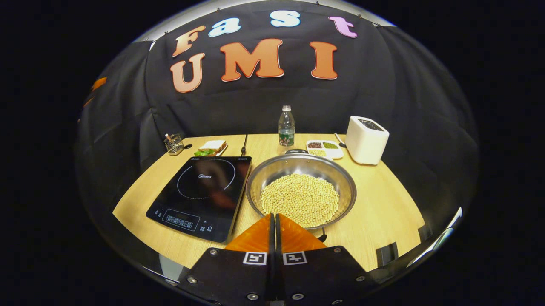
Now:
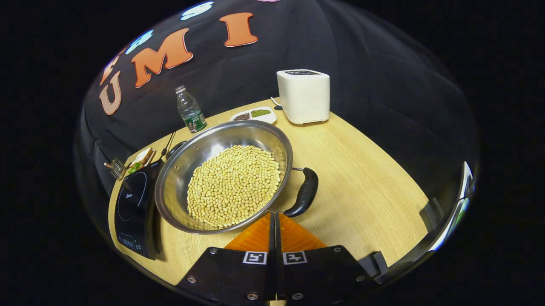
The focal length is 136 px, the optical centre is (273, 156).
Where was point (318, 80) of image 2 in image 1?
[381, 136]
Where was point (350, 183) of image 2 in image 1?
[382, 207]
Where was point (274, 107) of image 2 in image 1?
[339, 143]
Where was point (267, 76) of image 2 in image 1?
[337, 113]
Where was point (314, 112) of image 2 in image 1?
[371, 157]
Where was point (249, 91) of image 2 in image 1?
[320, 122]
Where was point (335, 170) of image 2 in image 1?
[376, 198]
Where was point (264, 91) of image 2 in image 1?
[331, 125]
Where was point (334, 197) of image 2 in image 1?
[372, 212]
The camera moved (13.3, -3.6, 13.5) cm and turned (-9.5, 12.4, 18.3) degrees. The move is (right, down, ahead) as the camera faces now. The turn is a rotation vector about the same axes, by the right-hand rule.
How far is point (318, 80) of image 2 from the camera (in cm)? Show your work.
Match in image 1: (381, 136)
Lens distortion: too large to triangulate
Estimated depth ≈ 26.7 cm
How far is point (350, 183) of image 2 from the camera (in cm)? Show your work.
Match in image 1: (382, 207)
Lens distortion: too large to triangulate
Estimated depth ≈ 20.9 cm
